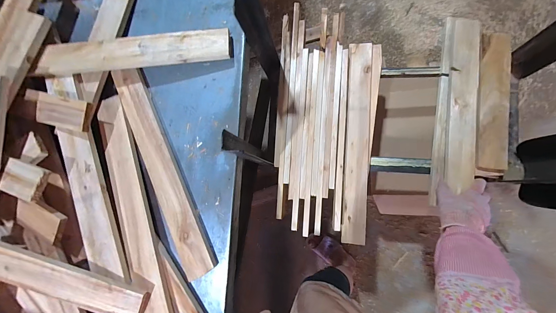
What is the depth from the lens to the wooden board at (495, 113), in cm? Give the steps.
Edge pixels: (495, 33), (491, 176)
Real size parallel to the image plane ≈ 34.1 cm
Size in pixels = √((495 − 491)² + (176 − 33)²) = 143 px
Focal length ≈ 250 px
Distance = focal length × real size / size in pixels = 250 × 34.1 / 143 = 59.6 cm
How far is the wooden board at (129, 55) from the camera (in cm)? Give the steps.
Edge pixels: (38, 62), (230, 43)
Real size parallel to the image plane ≈ 38.3 cm
Size in pixels = √((230 − 38)² + (62 − 43)²) = 193 px
Distance = focal length × real size / size in pixels = 250 × 38.3 / 193 = 49.6 cm
